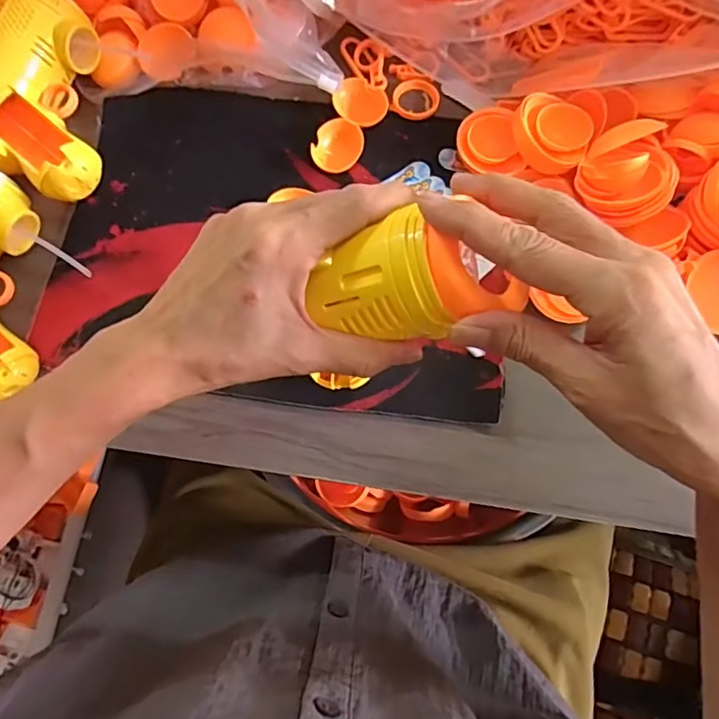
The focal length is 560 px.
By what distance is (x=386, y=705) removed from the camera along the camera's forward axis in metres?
0.28

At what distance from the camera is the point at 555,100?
389 millimetres

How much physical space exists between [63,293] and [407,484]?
0.27 meters

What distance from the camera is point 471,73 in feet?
1.40

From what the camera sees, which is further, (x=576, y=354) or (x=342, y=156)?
(x=342, y=156)

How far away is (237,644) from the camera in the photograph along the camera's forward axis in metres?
0.31

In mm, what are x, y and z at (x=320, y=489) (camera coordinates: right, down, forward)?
(-39, 129, 551)

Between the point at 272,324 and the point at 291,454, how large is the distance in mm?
150

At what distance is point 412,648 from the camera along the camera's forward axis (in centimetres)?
34.0

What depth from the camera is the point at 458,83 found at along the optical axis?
0.43 meters

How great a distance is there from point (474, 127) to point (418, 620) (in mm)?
354

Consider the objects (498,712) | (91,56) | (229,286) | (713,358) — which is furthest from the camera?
(91,56)

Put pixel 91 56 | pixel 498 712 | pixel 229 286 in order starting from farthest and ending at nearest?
pixel 91 56 > pixel 498 712 > pixel 229 286

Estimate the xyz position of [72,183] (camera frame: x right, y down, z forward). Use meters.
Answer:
(-0.189, -0.116, 0.366)

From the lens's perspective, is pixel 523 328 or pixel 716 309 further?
pixel 716 309

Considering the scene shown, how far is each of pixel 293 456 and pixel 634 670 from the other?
43.3 centimetres

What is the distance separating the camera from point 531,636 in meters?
0.46

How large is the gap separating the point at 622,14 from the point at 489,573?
1.475 feet

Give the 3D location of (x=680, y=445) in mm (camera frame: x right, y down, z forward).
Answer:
(115, 31, 198)

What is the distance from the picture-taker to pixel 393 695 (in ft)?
0.96

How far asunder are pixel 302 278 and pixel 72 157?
0.736 ft

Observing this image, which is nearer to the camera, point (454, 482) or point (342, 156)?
point (454, 482)

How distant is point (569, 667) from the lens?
1.477ft
